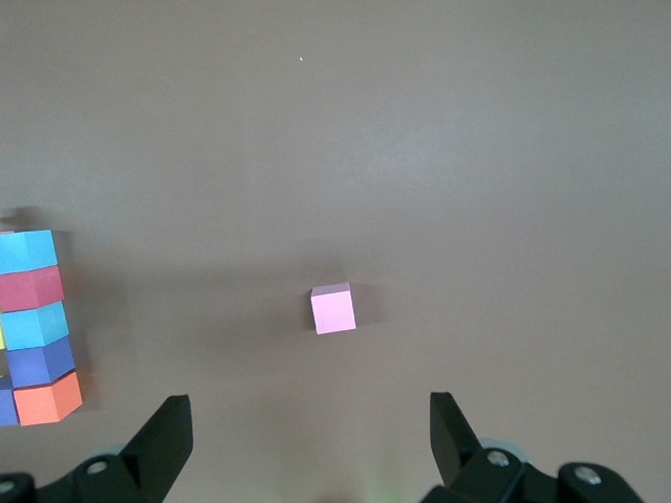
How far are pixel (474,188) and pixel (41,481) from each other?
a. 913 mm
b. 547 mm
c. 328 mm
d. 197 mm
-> a. 913 mm
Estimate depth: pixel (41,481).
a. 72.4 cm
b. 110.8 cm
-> a. 72.4 cm
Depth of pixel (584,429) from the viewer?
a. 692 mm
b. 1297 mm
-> a. 692 mm
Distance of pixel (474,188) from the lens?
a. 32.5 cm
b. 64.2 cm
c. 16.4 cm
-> b. 64.2 cm
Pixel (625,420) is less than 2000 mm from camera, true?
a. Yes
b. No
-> a. Yes
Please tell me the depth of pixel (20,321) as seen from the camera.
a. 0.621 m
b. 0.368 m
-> a. 0.621 m
